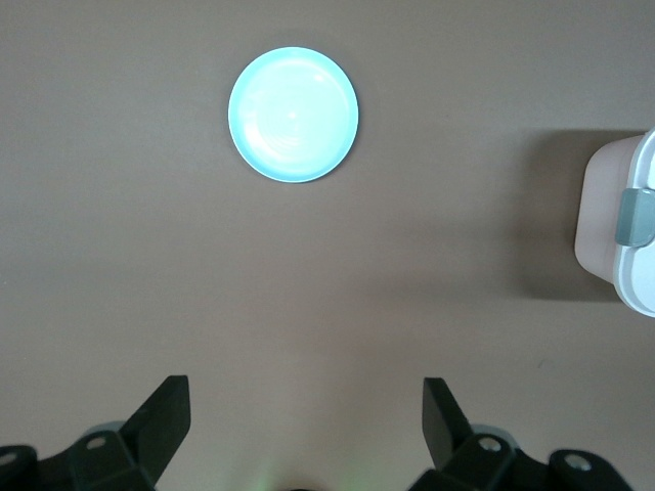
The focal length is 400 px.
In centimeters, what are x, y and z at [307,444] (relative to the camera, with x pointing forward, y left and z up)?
(67.7, 4.0, -33.4)

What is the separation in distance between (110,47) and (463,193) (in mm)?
558

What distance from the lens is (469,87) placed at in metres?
0.564

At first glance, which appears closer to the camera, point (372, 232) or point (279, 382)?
point (372, 232)

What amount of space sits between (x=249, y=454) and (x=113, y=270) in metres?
0.387

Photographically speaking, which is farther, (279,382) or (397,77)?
(279,382)

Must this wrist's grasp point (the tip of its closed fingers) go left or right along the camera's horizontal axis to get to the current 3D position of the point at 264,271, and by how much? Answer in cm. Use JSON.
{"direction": "left", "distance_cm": 9.3}

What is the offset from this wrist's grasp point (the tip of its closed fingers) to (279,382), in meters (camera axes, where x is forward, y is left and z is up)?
(0.492, 0.074, -0.157)

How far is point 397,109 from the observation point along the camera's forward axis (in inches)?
22.54

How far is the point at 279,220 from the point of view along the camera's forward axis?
1.992 ft

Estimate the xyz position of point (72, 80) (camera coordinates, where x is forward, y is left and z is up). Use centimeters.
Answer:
(57.8, 38.0, 24.9)

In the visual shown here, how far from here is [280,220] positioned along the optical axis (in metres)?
0.607

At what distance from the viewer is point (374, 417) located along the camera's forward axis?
664 mm

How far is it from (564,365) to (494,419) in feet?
0.472

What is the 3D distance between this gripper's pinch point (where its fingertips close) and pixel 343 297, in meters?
0.463

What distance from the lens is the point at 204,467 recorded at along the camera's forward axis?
69.2 centimetres

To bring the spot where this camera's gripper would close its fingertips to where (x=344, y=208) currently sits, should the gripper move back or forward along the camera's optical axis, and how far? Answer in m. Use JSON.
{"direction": "forward", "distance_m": 0.437}

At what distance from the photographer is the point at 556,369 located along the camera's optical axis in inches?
25.14

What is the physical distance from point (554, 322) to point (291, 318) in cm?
41.8

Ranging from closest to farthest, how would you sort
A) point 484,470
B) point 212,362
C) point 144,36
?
point 484,470 < point 144,36 < point 212,362

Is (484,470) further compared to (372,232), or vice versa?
(372,232)

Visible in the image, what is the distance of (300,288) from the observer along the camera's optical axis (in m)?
0.626

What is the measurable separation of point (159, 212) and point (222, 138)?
5.96 inches

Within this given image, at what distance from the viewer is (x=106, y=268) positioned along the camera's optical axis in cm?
62.9

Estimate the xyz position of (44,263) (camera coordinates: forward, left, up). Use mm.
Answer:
(631, 459, -22)

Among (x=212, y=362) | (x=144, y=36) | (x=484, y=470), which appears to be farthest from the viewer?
(x=212, y=362)

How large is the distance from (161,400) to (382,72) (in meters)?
0.546
